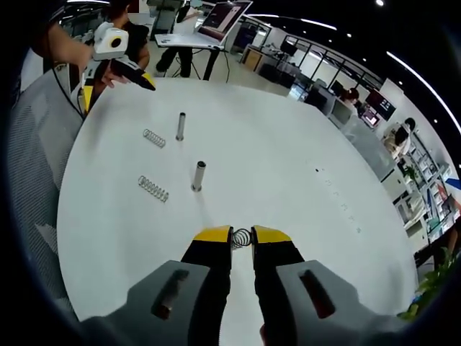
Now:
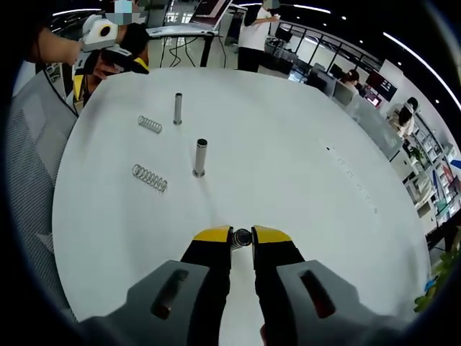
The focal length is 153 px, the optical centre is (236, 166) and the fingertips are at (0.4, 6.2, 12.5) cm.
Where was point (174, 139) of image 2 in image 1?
[176, 154]
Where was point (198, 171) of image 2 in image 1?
[196, 186]
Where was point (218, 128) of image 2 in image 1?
[217, 147]
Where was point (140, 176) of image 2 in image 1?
[145, 187]
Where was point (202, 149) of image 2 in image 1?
[201, 170]
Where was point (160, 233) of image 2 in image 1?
[160, 239]
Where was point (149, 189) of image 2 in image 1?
[152, 199]
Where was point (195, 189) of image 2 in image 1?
[193, 202]
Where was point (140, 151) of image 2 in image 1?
[143, 163]
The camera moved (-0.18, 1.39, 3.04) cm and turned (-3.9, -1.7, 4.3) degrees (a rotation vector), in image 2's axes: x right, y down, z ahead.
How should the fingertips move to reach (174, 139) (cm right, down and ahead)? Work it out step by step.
Match in image 1: (176, 154)
Lens distortion: too large to triangulate
Depth ≈ 23.8 cm
Right of the camera ≈ -10.4 cm
Down from the camera ≈ -4.5 cm
From the fingertips = (right, down, depth) − fingertips = (-10.4, -4.5, 23.8) − (0.4, 6.2, 12.5) = (-10.8, -10.7, 11.3) cm
Between the fingers? no
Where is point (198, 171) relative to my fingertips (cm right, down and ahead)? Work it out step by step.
Match in image 1: (196, 186)
Lens distortion: small
With the camera's turn undone = (196, 186) rotated by (3.9, 1.7, -4.3) degrees = (202, 178)
Parallax in y = 178 − 171 = 7 px, too small to triangulate
Depth ≈ 19.8 cm
Right of the camera ≈ -5.1 cm
Down from the camera ≈ 0.6 cm
From the fingertips = (right, down, depth) − fingertips = (-5.1, 0.6, 19.8) − (0.4, 6.2, 12.5) = (-5.5, -5.6, 7.3) cm
Between the fingers? no
